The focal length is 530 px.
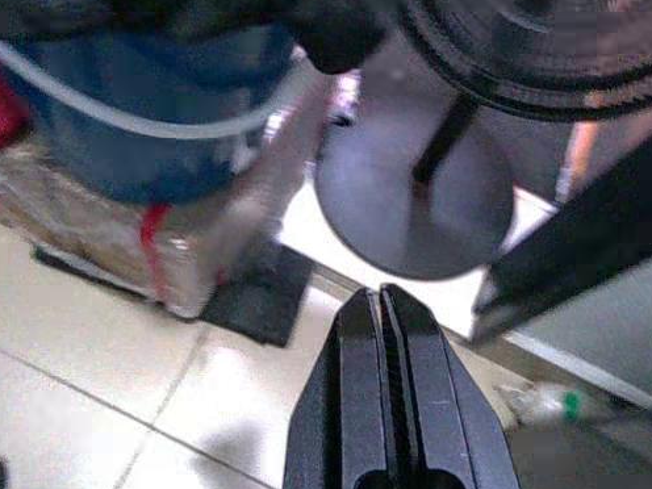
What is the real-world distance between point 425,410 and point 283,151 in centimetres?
60.0

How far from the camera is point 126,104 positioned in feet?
1.16

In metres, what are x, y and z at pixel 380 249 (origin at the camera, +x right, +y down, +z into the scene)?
(0.084, 0.006, 0.817)

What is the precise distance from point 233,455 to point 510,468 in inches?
27.24

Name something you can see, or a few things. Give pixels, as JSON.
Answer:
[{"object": "basket", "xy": [141, 100]}]

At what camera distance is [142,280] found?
64.7 centimetres

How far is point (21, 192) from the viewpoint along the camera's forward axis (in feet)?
1.83

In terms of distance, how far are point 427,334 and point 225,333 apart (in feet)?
2.27

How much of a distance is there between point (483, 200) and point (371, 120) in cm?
22.6

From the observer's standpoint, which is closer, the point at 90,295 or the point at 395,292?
the point at 395,292

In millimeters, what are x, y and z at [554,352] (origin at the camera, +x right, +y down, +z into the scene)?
(327, 155, 763)

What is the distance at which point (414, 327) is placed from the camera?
89 millimetres

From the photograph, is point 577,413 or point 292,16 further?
point 577,413

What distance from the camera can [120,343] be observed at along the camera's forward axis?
0.71m

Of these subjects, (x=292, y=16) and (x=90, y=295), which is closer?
(x=292, y=16)

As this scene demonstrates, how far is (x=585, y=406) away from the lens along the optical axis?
2.574 ft

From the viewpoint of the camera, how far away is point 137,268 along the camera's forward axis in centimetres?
61.2

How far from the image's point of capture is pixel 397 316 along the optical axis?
0.303 feet
